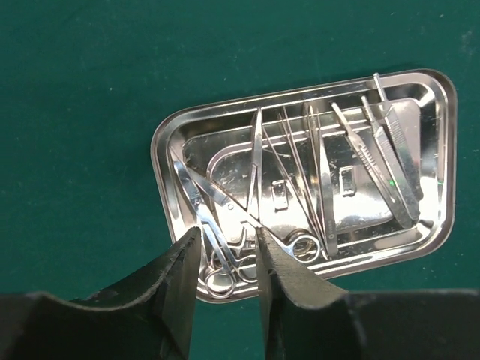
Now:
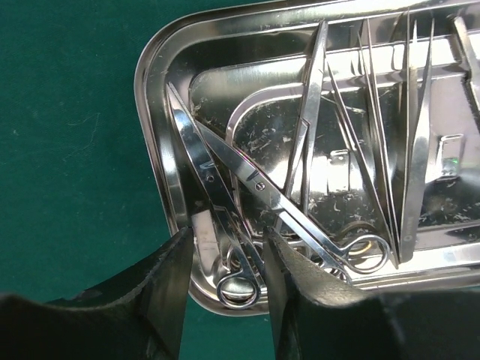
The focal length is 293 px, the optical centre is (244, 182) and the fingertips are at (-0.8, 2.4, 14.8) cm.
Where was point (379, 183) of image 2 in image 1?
[305, 200]
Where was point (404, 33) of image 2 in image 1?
[306, 112]
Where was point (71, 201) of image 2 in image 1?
[103, 226]
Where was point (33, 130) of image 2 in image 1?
[82, 179]
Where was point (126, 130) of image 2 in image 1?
[143, 175]
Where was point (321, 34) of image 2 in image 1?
[258, 114]
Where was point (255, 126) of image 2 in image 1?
[224, 169]
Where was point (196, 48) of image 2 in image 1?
[187, 125]
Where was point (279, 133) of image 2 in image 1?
[239, 172]
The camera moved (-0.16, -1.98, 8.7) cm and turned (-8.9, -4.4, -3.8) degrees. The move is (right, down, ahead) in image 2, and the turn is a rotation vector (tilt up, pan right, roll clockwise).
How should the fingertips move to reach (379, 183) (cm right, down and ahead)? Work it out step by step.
Same point in image 1: (305, 200)
Lens distortion: small
Corrected for the turn = (305, 200) rotated by (8.9, 4.4, 3.8) degrees = (329, 159)
Shift in x = 329 − 379 = -50 px
Pixels from centre = 329 − 244 = 85 px
Depth = (focal length × move right − pixels from centre × move ahead) / shift = (293 × (-0.16) − 85 × 8.7) / (-50) = (-46.88 − 739.5) / (-50) = -786.38 / (-50) = 15.7 cm
Right of the camera = (x − centre x) × depth / focal length = (379 − 244) × 15.7 / 293 = 7.2 cm
Down from the camera = (y − centre y) × depth / focal length = (183 − 182) × 15.7 / 293 = 0.1 cm
Offset = (right, down, depth) − fingertips = (7.2, 0.1, 15.7) − (-0.8, 2.4, 14.8) = (8.0, -2.3, 0.9) cm
Between the fingers? no
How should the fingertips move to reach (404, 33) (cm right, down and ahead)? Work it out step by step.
Same point in image 1: (306, 112)
Lens distortion: small
Corrected for the turn = (306, 112) rotated by (8.9, 4.4, 3.8) degrees = (340, 65)
Shift in x = 340 − 404 = -64 px
Pixels from centre = 340 − 244 = 96 px
Depth = (focal length × move right − pixels from centre × move ahead) / shift = (293 × (-0.16) − 96 × 8.7) / (-64) = (-46.88 − 835.2) / (-64) = -882.08 / (-64) = 13.8 cm
Right of the camera = (x − centre x) × depth / focal length = (404 − 244) × 13.8 / 293 = 7.5 cm
Down from the camera = (y − centre y) × depth / focal length = (33 − 182) × 13.8 / 293 = -7.0 cm
Offset = (right, down, depth) − fingertips = (7.5, -7.0, 13.8) − (-0.8, 2.4, 14.8) = (8.3, -9.4, -1.0) cm
Between the fingers? no
